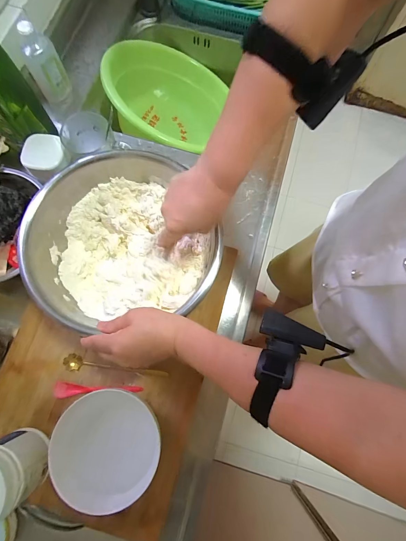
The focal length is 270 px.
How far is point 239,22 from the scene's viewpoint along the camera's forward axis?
0.716 metres

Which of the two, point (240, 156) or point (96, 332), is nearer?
point (240, 156)

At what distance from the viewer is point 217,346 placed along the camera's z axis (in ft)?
1.014

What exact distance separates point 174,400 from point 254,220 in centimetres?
36.3

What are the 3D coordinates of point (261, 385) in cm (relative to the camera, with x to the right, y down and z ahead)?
(5.8, 11.6, 27.2)

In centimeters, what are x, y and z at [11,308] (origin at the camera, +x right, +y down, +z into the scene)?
(-39.7, 7.9, 55.9)

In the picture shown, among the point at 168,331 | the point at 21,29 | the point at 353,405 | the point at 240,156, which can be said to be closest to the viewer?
the point at 353,405

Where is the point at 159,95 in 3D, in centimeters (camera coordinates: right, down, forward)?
(-12.2, -48.8, 77.0)

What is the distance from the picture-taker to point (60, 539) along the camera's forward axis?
414 mm

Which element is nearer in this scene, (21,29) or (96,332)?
(96,332)

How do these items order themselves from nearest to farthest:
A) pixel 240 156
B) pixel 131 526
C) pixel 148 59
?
pixel 240 156, pixel 131 526, pixel 148 59

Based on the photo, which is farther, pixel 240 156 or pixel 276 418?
pixel 240 156

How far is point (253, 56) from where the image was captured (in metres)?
0.243

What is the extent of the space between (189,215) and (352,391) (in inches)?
9.70

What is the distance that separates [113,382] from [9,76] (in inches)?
20.20

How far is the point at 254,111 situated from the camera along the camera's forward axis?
0.262 meters

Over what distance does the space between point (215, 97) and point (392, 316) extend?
787 mm

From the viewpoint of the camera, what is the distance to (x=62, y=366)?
1.467 feet

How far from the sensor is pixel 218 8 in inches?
26.95

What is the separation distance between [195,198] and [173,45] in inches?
26.67

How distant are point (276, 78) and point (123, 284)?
0.339 m

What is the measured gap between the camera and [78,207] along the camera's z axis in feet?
1.519

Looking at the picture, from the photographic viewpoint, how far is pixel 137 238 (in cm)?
48.0
